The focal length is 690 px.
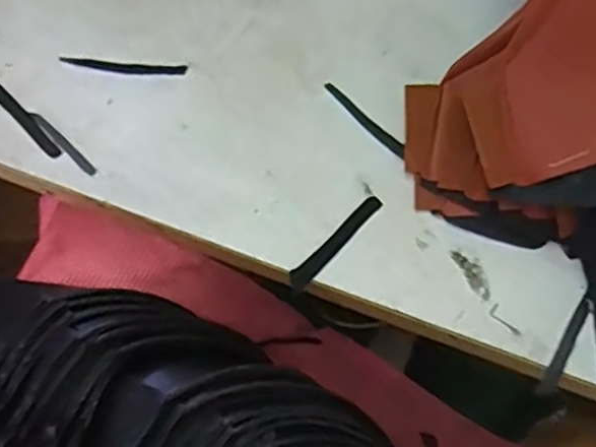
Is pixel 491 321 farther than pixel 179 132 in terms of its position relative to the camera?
No

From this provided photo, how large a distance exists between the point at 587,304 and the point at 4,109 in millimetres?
332

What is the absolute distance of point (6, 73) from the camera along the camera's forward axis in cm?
39.4

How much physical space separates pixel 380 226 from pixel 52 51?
214 mm

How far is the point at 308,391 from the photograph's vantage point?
372 mm

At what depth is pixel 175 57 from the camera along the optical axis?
0.393m

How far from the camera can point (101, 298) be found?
1.163ft

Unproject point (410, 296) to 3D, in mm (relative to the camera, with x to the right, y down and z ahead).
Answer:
(57, 37, 347)

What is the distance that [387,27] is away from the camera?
0.397 m

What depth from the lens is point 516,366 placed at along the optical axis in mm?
336

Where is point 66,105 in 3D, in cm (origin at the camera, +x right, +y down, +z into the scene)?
(-13.0, -6.6, 38.6)

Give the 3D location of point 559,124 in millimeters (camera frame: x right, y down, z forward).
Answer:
(124, -47, 324)

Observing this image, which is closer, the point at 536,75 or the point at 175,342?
the point at 536,75

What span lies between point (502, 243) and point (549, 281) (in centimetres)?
3.0

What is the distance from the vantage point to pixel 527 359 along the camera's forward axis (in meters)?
0.336

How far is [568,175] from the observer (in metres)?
0.323

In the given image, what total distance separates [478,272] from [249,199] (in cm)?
12.5

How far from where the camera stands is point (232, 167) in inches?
14.65

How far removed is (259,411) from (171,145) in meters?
0.149

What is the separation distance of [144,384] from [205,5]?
0.216 metres

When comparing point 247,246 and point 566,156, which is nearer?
point 566,156
